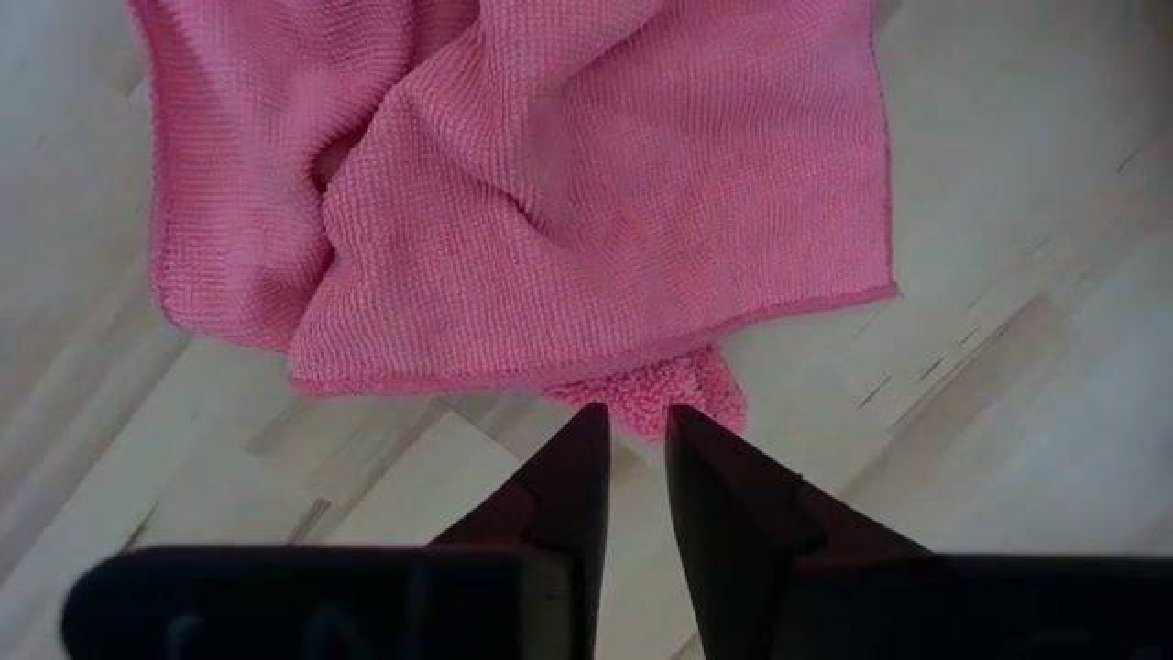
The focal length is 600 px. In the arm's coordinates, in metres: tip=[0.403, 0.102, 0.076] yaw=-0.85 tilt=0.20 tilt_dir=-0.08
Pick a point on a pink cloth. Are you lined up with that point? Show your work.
Pink cloth: pixel (499, 193)
Going straight down, the gripper lands at: (606, 373)
Error right in the image ≈ -0.026 m
Error up in the image ≈ 0.046 m
Image right, in the arm's axes = (cos(yaw), sin(yaw)) = (cos(-0.85), sin(-0.85)) = (0.660, -0.751)
Image up, in the arm's axes = (-sin(yaw), cos(yaw)) = (0.751, 0.660)
Move = error right * image right + error up * image up = -0.026 * (0.660, -0.751) + 0.046 * (0.751, 0.660) = (0.017, 0.050) m
Target = tip + move = (0.403, 0.102) + (0.017, 0.050) = (0.420, 0.152) m
Length of the move = sqrt(0.017^2 + 0.050^2) = 0.053 m
Lined up (within 0.02 m)? 0.053 >= 0.02, so no
